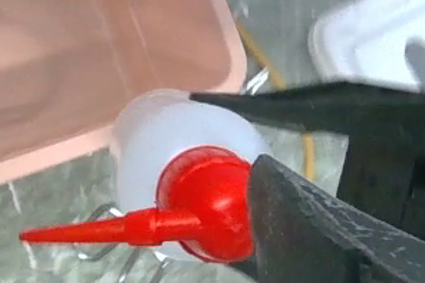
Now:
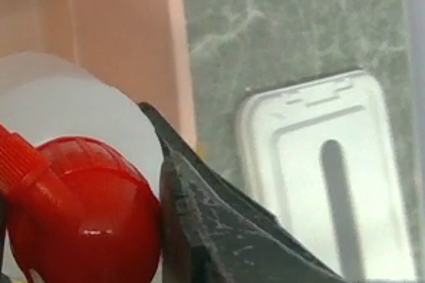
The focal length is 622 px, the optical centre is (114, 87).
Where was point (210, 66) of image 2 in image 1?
[269, 3]
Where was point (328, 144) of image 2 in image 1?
[410, 42]
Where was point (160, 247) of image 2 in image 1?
moved
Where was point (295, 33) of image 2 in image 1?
out of view
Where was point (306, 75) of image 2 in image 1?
out of view
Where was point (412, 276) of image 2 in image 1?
out of view
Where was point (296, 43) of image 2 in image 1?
out of view
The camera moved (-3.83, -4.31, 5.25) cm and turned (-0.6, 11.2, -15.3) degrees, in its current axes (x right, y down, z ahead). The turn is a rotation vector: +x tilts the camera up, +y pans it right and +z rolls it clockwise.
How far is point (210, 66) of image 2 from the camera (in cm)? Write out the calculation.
In image 1: (269, 3)
Lens distortion: small
Without the rotation = (269, 3) rotated by (0.6, -11.2, 15.3) degrees = (163, 26)
Shift in x = 163 - 210 = -47 px
Pixels from centre = 163 - 114 = 49 px
Depth = (focal length * move right - pixels from centre * move ahead) / shift = (622 * (-3.83) - 49 * 5.25) / (-47) = (-2382.26 - 257.25) / (-47) = -2639.51 / (-47) = 56.2 cm
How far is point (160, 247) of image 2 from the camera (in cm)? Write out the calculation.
In image 1: it moved, so can't triangulate
Estimated depth ~ 13.2 cm
